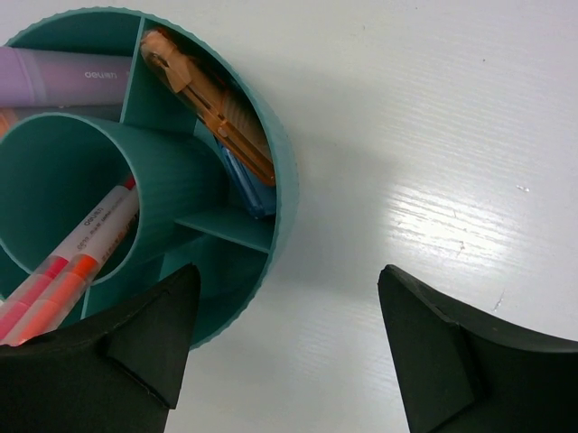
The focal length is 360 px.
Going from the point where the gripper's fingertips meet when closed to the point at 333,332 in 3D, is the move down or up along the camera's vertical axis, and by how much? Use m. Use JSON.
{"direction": "down", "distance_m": 0.055}

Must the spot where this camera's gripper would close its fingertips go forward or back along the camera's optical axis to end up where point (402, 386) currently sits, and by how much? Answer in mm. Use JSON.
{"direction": "back", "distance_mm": 29}

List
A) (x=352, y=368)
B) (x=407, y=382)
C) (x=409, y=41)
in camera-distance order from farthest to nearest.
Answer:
1. (x=352, y=368)
2. (x=409, y=41)
3. (x=407, y=382)

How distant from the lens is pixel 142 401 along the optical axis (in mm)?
91

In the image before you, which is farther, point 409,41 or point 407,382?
point 409,41

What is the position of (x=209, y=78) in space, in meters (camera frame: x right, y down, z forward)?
(-0.036, -0.059, 0.147)

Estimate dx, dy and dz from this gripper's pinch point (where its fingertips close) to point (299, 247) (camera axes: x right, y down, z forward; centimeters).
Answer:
(0.5, -0.4, 8.8)

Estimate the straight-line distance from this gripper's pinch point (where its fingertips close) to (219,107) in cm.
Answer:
7.5

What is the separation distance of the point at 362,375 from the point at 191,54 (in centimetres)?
22.1

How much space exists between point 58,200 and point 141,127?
0.050 m

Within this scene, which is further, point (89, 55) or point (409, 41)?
point (409, 41)

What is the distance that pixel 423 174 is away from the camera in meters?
0.221

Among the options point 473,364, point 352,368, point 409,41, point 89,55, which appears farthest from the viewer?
point 352,368

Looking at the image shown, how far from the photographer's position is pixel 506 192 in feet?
0.710

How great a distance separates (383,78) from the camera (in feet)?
0.708

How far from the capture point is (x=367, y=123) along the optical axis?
221 mm

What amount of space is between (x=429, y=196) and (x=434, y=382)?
0.492 ft

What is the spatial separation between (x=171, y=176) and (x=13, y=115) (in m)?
0.073

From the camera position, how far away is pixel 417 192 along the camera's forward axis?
223 mm

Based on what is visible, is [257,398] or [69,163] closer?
[69,163]

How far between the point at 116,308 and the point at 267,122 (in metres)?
0.084

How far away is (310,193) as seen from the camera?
9.10 inches

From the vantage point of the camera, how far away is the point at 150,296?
0.346 ft

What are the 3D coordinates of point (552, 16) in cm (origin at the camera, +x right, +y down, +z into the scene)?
(14.6, -11.6, 20.0)

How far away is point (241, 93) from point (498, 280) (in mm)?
192

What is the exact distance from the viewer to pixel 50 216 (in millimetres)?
150

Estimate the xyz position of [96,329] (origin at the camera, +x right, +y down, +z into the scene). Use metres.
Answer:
(-0.046, 0.025, 0.081)
